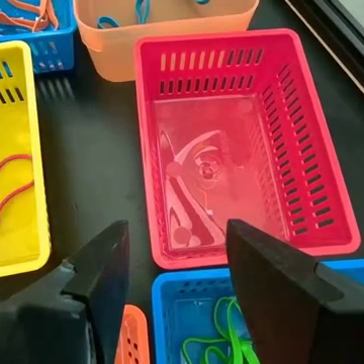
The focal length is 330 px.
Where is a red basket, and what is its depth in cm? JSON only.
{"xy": [239, 141], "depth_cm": 25.6}
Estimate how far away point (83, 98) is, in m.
0.27
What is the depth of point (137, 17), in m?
0.30
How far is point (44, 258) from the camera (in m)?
0.17
